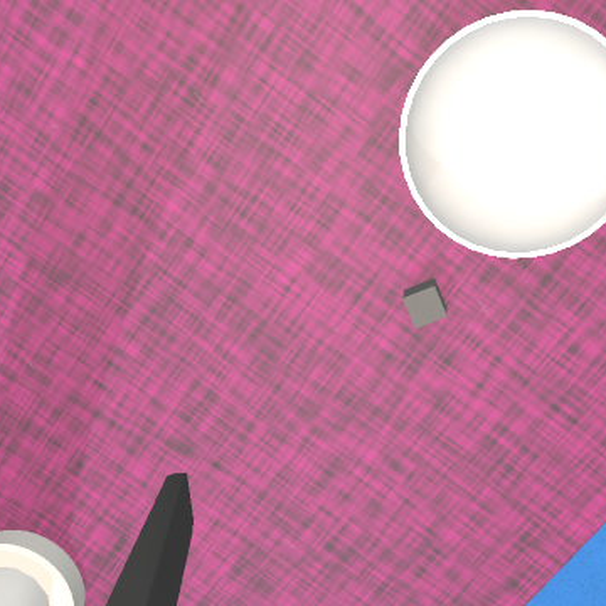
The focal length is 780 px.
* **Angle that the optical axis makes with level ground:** 72 degrees
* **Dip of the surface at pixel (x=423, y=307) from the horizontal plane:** 0 degrees
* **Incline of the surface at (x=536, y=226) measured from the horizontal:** 47 degrees
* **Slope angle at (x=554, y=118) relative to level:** 0 degrees
